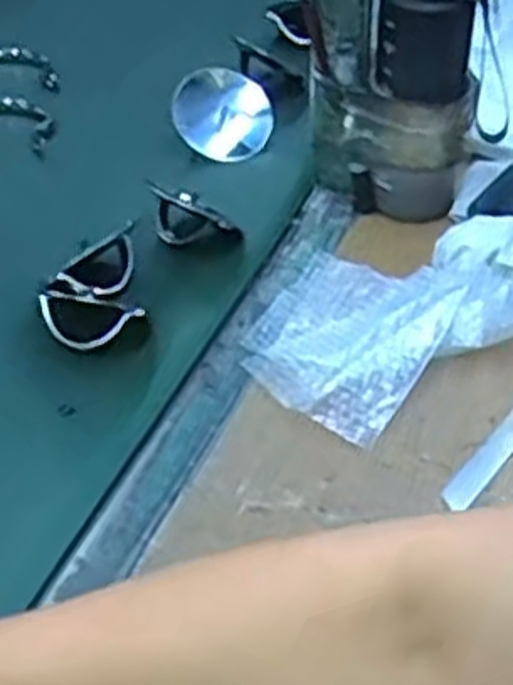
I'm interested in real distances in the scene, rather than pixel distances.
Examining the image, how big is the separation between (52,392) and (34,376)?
0.019 meters

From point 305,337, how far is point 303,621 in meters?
0.346

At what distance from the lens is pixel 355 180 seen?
2.616 feet

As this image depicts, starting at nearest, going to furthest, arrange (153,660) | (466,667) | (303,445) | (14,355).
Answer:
(466,667) → (153,660) → (303,445) → (14,355)

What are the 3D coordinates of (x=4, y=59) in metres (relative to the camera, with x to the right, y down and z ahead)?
(-0.244, -0.277, 1.017)

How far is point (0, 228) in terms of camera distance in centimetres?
80.9

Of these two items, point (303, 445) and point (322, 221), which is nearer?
point (303, 445)

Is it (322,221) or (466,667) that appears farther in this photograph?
(322,221)

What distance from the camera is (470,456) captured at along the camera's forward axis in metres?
0.602

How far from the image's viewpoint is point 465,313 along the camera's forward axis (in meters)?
0.652

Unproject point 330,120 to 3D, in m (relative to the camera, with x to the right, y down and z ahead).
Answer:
(0.058, -0.172, 0.776)

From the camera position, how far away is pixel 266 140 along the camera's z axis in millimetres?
871

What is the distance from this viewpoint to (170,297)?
726 mm

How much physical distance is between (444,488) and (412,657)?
0.260m

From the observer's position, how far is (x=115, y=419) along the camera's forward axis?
0.656 m

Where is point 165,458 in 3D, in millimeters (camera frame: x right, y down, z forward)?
(-53, 69, 611)

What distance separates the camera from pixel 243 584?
1.169 ft

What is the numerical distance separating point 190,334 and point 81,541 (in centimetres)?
18.7

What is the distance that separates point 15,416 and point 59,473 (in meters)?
0.047

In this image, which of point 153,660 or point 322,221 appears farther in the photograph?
point 322,221

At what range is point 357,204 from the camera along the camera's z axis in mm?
810

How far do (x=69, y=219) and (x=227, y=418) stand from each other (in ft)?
0.866

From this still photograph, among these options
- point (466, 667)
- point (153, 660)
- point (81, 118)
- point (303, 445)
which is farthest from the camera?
point (81, 118)
